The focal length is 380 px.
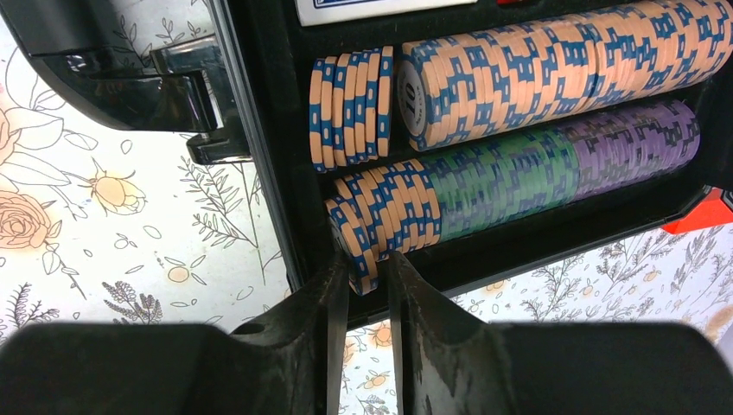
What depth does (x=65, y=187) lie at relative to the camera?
14.4 cm

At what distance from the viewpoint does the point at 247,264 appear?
0.612ft

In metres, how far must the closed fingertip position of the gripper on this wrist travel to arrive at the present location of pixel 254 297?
0.082

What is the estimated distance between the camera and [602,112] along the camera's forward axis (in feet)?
0.566

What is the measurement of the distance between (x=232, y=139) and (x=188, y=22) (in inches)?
2.16

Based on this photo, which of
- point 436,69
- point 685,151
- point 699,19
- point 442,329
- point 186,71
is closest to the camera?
point 442,329

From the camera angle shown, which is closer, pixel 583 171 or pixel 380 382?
pixel 583 171

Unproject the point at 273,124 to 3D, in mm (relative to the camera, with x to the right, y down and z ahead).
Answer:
(-29, -26, 113)

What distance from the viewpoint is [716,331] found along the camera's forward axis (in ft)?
1.354

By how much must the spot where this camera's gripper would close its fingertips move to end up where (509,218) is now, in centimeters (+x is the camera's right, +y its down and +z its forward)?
(6.2, -1.5, 1.4)

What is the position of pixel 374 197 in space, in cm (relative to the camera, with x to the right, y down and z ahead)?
(0.2, -0.5, 14.1)

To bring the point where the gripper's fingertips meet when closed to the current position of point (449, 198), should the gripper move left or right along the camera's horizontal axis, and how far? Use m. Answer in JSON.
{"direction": "right", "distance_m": 0.032}

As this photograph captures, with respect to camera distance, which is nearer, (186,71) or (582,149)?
(186,71)

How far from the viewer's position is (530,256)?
176 mm

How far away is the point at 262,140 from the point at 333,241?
51mm

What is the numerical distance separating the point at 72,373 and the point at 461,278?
153mm

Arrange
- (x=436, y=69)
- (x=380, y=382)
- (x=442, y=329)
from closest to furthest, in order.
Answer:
1. (x=442, y=329)
2. (x=436, y=69)
3. (x=380, y=382)

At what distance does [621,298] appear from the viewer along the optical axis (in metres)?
0.315

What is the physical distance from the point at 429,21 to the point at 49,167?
5.93 inches

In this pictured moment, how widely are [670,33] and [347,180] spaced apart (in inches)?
5.35

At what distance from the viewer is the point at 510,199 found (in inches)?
6.12

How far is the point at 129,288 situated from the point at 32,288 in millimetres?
36

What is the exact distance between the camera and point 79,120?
13.5 cm

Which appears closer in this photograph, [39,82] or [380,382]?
[39,82]

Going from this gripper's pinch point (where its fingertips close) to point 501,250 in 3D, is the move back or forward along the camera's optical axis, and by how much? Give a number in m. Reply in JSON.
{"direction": "forward", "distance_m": 0.028}

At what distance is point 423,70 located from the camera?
0.123 m

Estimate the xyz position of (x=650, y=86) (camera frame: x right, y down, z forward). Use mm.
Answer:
(116, -52, 153)
